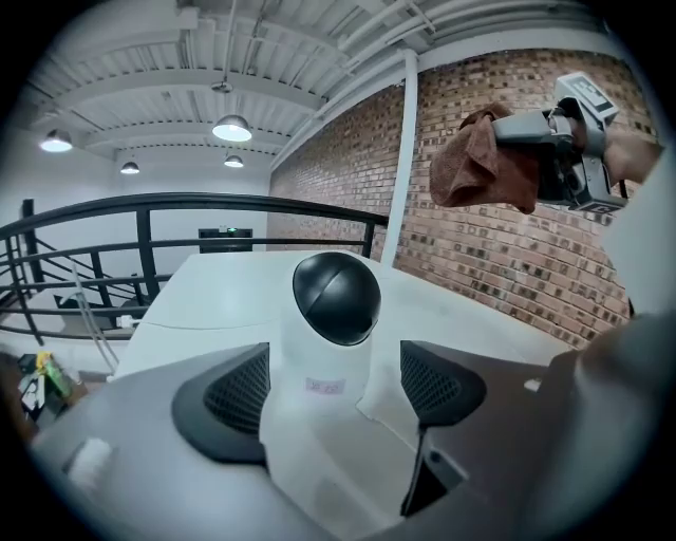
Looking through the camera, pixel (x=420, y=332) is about 20 cm away.
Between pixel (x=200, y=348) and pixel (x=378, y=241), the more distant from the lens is pixel (x=378, y=241).
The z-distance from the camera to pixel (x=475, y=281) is 77 cm.
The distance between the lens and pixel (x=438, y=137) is 83 cm.
